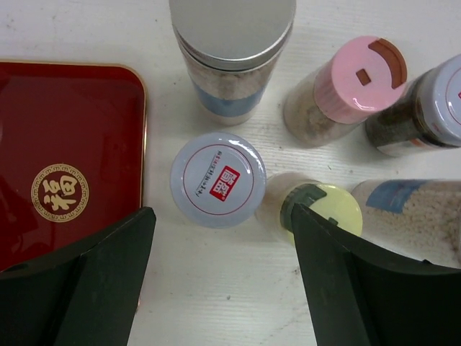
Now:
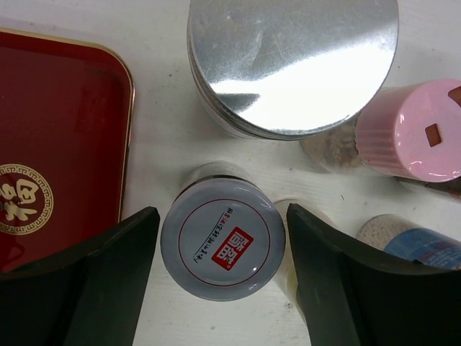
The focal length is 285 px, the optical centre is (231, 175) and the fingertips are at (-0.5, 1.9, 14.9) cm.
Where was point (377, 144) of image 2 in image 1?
[326, 93]
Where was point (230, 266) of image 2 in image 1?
[224, 197]
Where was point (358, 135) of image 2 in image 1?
[316, 96]
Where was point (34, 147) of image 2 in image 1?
[73, 149]
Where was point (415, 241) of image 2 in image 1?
[388, 187]
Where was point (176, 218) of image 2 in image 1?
[180, 162]
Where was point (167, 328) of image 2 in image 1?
[187, 300]
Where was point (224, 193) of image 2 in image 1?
[214, 140]
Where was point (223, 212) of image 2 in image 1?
[214, 155]
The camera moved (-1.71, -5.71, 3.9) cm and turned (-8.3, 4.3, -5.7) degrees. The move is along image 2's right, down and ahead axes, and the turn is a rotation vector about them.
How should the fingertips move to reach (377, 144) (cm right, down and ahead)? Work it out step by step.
Same point in image 1: (326, 93)
Lens distortion: small
With the camera's turn undone = (326, 93) rotated by (8.3, -4.3, 5.7) degrees = (317, 58)
Parallax in y = 58 - 144 = -86 px
Pixels from centre = 58 - 175 = -117 px
Depth = (focal length * move down - pixels from centre * move ahead) / parallax = (285 * (-5.71) - (-117) * 3.9) / (-86) = (-1627.35 - (-456.3)) / (-86) = -1171.05 / (-86) = 13.6 cm
Right of the camera = (x - centre x) * depth / focal length = (377 - 231) * 13.6 / 285 = 7.0 cm
Down from the camera = (y - centre y) * depth / focal length = (144 - 175) * 13.6 / 285 = -1.5 cm
From the fingertips = (right, down, depth) - fingertips = (7.0, -1.5, 13.6) - (-0.5, 1.9, 14.9) = (7.5, -3.4, -1.3) cm
If I closed now, would that point be between the fingertips? no
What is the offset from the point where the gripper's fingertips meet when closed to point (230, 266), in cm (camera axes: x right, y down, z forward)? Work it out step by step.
Same point in image 1: (224, 197)
Lens distortion: small
With the camera's turn undone = (224, 197) rotated by (8.3, -4.3, 5.7) degrees = (202, 154)
Parallax in y = 154 - 266 = -112 px
Pixels from centre = 154 - 175 = -21 px
Depth = (focal length * move down - pixels from centre * move ahead) / parallax = (285 * (-5.71) - (-21) * 3.9) / (-112) = (-1627.35 - (-81.9)) / (-112) = -1545.45 / (-112) = 13.8 cm
Right of the camera = (x - centre x) * depth / focal length = (230 - 231) * 13.8 / 285 = 0.0 cm
Down from the camera = (y - centre y) * depth / focal length = (266 - 175) * 13.8 / 285 = 4.4 cm
From the fingertips = (right, down, depth) - fingertips = (0.0, 4.4, 13.8) - (-0.5, 1.9, 14.9) = (0.5, 2.5, -1.1) cm
If I closed now, would that point be between the fingertips? maybe
